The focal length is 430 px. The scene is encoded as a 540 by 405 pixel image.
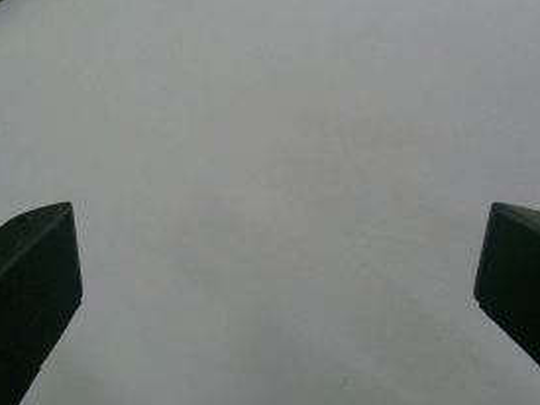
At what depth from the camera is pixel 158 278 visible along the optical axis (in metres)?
0.201

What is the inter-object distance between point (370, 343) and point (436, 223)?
0.207 feet

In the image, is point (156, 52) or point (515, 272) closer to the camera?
point (515, 272)

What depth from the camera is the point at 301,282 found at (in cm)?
19.2

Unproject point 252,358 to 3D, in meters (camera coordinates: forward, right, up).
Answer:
(0.177, -0.008, -0.065)

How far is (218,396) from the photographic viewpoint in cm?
17.1

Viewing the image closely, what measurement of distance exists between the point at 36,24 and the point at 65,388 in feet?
0.933

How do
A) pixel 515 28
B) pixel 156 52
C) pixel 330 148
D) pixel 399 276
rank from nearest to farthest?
pixel 399 276, pixel 330 148, pixel 515 28, pixel 156 52

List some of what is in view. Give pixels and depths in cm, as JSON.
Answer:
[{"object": "bare white table", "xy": [293, 142], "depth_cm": 23.2}]

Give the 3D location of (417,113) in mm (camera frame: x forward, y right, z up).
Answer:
(232, 77, 47)

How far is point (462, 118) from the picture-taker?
0.742ft

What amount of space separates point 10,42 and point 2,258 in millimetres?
328

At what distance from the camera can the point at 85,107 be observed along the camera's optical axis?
0.269m

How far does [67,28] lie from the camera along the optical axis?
31.6 cm

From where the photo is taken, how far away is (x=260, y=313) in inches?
7.36

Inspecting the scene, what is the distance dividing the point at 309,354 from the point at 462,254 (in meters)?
0.079

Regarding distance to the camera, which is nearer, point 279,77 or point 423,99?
point 423,99

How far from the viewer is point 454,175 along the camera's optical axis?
21.0cm
